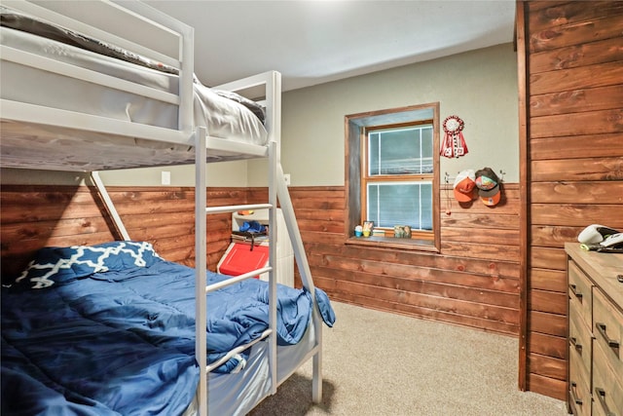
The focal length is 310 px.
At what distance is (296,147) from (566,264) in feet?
8.38

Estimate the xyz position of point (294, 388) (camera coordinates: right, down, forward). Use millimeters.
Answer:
(-100, 1060, 1850)

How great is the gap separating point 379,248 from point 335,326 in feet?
2.77

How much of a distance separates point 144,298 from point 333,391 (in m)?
1.18

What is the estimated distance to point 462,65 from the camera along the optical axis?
2.62 m

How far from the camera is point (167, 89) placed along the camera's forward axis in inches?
40.1

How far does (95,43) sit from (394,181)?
275 cm

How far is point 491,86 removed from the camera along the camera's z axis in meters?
2.52

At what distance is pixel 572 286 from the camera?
1484mm

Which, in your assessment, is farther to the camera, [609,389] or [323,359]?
[323,359]

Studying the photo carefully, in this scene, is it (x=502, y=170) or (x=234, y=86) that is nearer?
(x=234, y=86)

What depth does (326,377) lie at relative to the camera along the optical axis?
195 centimetres

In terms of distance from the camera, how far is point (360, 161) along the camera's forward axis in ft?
11.0

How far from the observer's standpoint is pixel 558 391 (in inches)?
67.7

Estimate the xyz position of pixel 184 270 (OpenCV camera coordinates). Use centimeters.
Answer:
(-90, 44, 223)

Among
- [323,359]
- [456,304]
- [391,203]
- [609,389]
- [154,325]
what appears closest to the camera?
[609,389]

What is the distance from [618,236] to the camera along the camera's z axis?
137 cm

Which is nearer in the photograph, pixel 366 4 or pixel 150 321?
pixel 150 321

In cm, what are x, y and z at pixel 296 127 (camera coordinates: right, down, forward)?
(-17, -89, 347)

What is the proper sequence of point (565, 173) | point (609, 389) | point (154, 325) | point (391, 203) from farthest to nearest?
point (391, 203) > point (565, 173) > point (154, 325) > point (609, 389)

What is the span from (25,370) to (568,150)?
8.19 feet

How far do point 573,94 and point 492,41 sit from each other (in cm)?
105

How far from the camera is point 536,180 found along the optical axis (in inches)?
67.5
